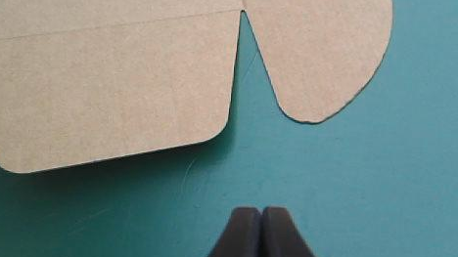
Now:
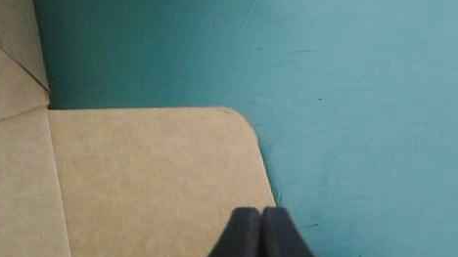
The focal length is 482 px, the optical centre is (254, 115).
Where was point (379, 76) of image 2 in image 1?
[353, 129]
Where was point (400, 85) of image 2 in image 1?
[370, 136]
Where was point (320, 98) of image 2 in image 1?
[304, 145]
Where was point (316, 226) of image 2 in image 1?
hidden
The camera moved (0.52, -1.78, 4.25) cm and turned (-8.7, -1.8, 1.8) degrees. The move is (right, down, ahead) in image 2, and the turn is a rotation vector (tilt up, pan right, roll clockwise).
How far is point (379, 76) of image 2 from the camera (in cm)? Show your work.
Match in image 1: (353, 129)
Lens distortion: small
Without the rotation = (353, 129) rotated by (8.7, 1.8, -1.8) degrees = (369, 52)
Parallax in y = 52 - 76 = -24 px
Pixels from centre = 52 - 115 = -63 px
Depth = (focal length * move down - pixels from centre * move ahead) / parallax = (482 * (-1.78) - (-63) * 4.25) / (-24) = (-857.96 - (-267.75)) / (-24) = -590.21 / (-24) = 24.6 cm
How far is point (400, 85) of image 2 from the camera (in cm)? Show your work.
Match in image 1: (370, 136)
Lens distortion: small
Without the rotation = (370, 136) rotated by (8.7, 1.8, -1.8) degrees = (386, 59)
Parallax in y = 59 - 85 = -26 px
Pixels from centre = 59 - 115 = -56 px
Depth = (focal length * move down - pixels from centre * move ahead) / parallax = (482 * (-1.78) - (-56) * 4.25) / (-26) = (-857.96 - (-238)) / (-26) = -619.96 / (-26) = 23.8 cm
